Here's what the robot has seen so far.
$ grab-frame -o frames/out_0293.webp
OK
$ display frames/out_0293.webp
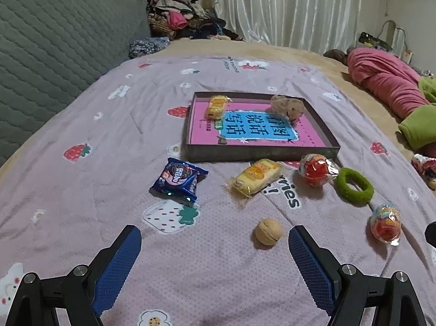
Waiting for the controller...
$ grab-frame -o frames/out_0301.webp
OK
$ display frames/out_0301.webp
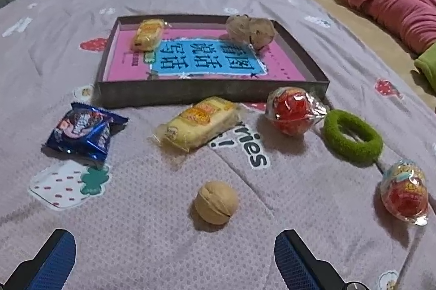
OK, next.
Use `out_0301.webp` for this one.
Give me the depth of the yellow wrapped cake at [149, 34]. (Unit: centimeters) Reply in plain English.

Relative to the camera, the yellow wrapped cake at [149, 34] sits at a depth of 41.1 cm.

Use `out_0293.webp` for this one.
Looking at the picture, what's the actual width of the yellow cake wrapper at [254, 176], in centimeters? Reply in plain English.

The yellow cake wrapper at [254, 176] has a width of 4.0 cm.

